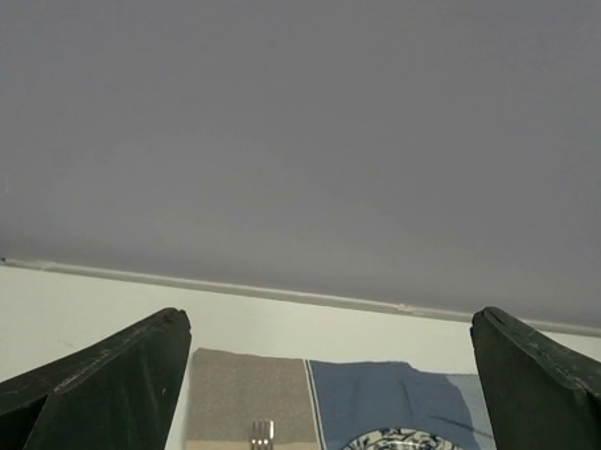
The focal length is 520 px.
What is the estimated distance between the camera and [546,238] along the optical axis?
792mm

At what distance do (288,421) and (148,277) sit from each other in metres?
0.310

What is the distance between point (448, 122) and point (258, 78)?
25.3 centimetres

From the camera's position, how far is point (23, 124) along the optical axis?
0.657 meters

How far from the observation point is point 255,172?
706 millimetres

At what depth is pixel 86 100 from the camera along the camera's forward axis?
646 mm

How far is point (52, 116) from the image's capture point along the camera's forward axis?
0.654 metres

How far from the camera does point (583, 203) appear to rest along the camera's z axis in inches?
30.04

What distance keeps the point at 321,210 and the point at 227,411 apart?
0.304 meters

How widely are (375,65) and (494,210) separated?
0.290m

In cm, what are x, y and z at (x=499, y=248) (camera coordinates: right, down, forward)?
(31.8, 3.7, 79.7)

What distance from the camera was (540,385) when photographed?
9.3cm

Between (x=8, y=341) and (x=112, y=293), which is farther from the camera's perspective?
(x=112, y=293)

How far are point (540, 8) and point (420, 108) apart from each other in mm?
184

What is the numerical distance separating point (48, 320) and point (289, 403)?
31.2 centimetres

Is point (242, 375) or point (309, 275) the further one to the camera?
point (309, 275)

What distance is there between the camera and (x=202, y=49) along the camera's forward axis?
62.2 centimetres

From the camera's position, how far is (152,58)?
2.050 feet

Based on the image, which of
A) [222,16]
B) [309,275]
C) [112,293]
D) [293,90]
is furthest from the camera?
[309,275]

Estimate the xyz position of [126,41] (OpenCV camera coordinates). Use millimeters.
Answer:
(-194, -205, 613)

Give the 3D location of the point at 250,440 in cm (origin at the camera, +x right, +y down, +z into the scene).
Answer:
(-5.4, 23.2, 54.9)

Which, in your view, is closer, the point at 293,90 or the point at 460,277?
the point at 293,90

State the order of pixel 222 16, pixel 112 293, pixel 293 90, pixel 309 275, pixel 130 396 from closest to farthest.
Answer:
pixel 130 396 < pixel 222 16 < pixel 293 90 < pixel 112 293 < pixel 309 275
